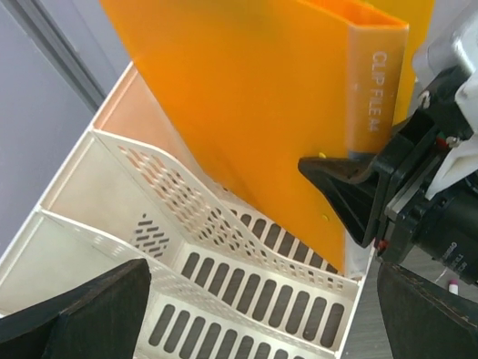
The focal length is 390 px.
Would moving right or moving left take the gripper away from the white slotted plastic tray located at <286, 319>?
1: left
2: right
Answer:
1: left
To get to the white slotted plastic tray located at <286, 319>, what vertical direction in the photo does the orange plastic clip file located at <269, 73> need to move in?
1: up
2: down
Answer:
2: down
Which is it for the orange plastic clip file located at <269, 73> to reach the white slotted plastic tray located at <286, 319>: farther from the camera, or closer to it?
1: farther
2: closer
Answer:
1: farther
